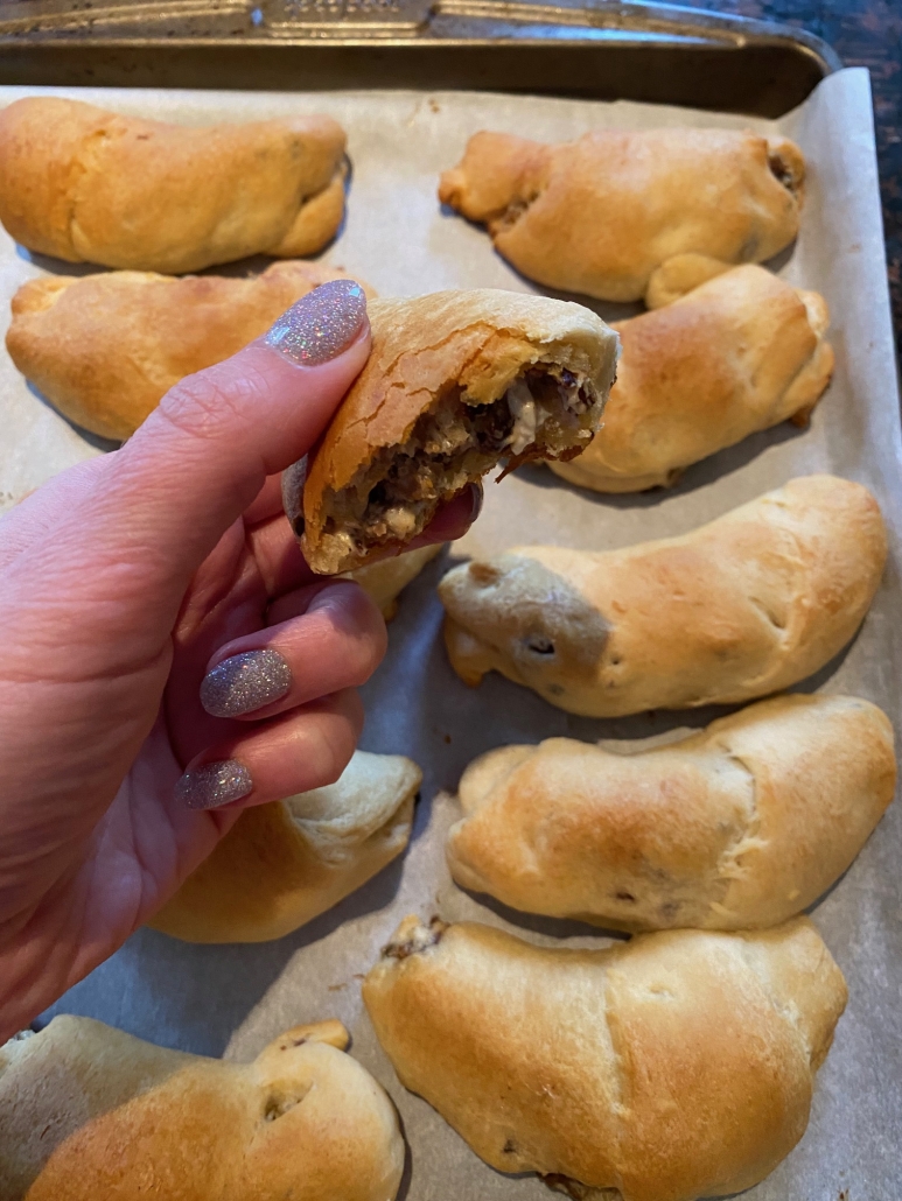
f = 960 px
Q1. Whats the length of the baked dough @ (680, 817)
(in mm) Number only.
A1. 110

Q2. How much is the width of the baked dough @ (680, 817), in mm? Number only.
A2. 45

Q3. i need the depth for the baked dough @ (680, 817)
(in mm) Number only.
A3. 228

